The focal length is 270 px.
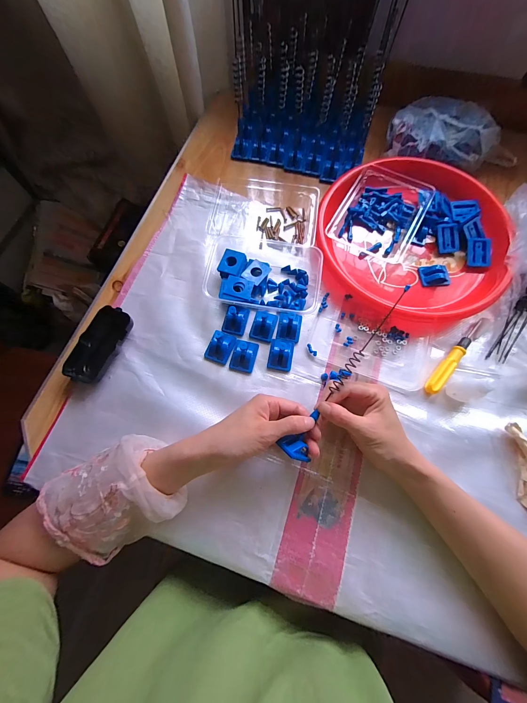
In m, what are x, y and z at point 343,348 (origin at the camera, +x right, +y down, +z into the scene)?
(0.116, -0.004, 0.399)

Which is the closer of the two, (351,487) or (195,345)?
(351,487)

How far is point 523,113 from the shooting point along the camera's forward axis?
0.51 m

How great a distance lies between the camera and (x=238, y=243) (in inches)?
18.01

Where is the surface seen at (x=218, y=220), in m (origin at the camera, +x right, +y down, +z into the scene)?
(-0.076, -0.223, 0.468)

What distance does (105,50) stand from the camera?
60.2 cm

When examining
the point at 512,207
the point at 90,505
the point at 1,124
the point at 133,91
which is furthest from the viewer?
the point at 1,124

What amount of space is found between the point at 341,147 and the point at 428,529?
0.59 meters

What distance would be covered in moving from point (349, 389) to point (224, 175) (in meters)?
0.46

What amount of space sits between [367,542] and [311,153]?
0.61m

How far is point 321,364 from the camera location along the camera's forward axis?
1.296 ft

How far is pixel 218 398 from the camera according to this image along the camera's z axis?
0.37 m

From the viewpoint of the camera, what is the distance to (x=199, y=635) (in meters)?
0.28

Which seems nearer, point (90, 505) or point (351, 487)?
point (90, 505)

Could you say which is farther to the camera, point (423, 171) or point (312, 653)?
point (423, 171)

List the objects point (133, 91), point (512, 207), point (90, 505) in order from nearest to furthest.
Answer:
point (90, 505) → point (512, 207) → point (133, 91)

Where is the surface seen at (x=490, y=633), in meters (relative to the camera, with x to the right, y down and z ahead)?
(0.240, 0.299, 0.291)

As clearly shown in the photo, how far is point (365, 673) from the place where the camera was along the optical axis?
11.25 inches

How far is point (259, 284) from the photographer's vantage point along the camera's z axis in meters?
0.42

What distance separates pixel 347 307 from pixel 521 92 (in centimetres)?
52.0

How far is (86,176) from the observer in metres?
0.93

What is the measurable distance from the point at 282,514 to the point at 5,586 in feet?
0.88

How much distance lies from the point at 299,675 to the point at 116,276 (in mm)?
532
